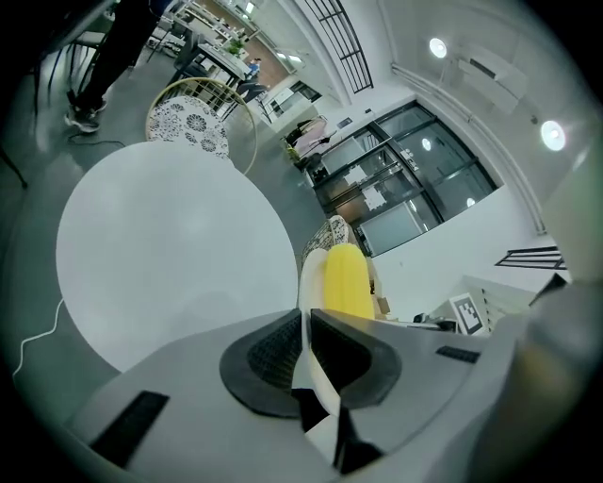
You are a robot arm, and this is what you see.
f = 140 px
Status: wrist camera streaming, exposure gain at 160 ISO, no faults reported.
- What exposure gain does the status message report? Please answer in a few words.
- 160 ISO
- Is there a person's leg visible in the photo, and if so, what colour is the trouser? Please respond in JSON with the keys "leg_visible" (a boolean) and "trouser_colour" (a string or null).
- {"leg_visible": true, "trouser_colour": "black"}
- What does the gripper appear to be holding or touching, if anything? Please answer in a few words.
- A yellow and white object
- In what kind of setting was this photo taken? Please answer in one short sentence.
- The photo was taken in an indoor room with a grey floor, ceiling lights and furniture.
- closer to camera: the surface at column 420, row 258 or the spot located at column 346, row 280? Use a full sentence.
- When the surface at column 420, row 258 and the spot located at column 346, row 280 are compared by distance to the camera, the closer is the spot located at column 346, row 280.
